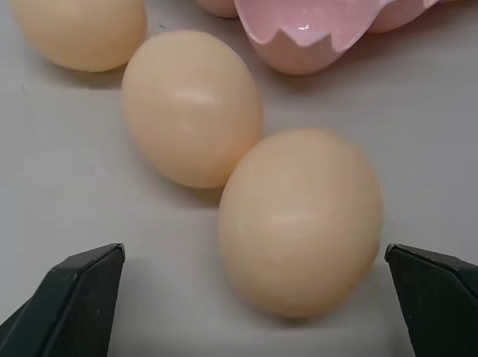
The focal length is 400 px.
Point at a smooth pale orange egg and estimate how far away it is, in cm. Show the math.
Position in the image: (84, 31)
Edge pixels: (23, 32), (145, 32)
Span in the image = 145 - 23 = 122 px
True span ≈ 4.1 cm
Depth = focal length × true span / span in the image = 400 × 4.1 / 122 = 13.4 cm
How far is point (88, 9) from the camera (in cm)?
12.3
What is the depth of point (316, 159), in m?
0.090
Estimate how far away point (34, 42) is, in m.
0.134
